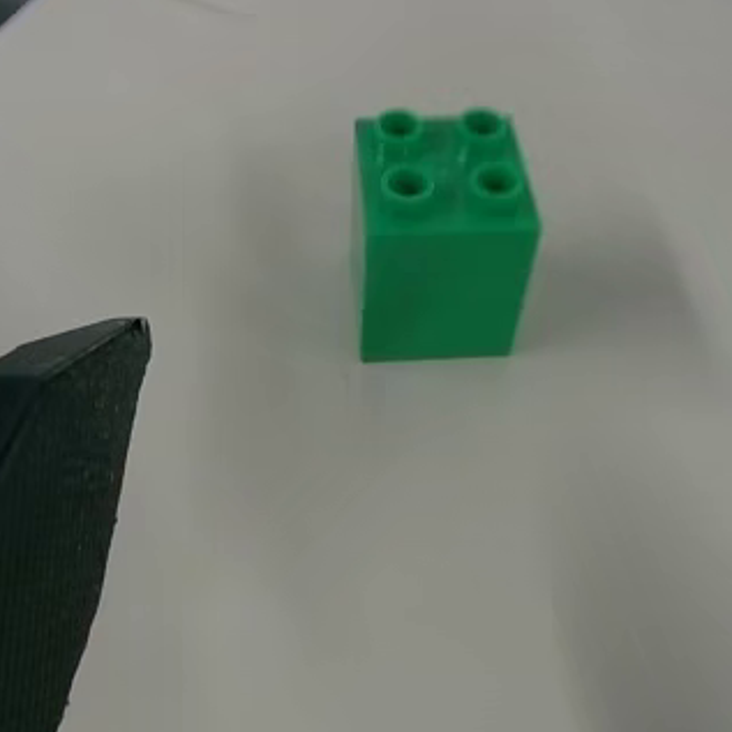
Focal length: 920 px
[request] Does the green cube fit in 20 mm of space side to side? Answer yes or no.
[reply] no
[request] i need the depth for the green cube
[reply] approximately 160 mm
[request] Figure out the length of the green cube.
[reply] approximately 48 mm
